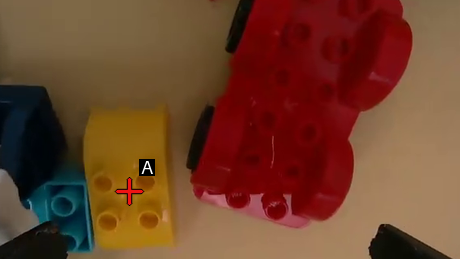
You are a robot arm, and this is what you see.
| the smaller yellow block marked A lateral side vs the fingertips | Left |
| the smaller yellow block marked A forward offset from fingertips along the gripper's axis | 3.0 centimeters |
